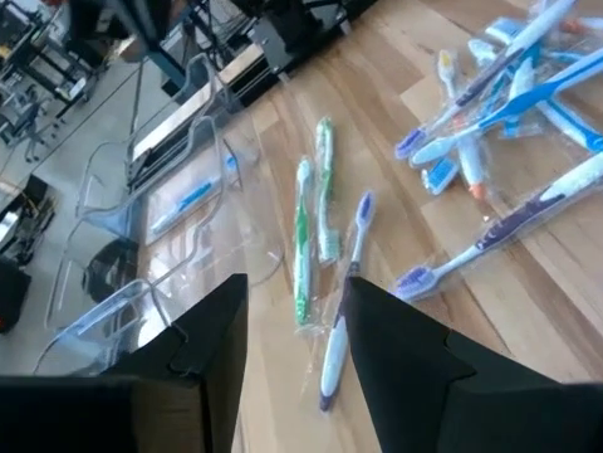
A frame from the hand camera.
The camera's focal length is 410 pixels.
[request] How far off is the green-bristled toothbrush @ (328,234) from the hand's fingertips? Report lengths in cm. Number only.
[reply] 27.0
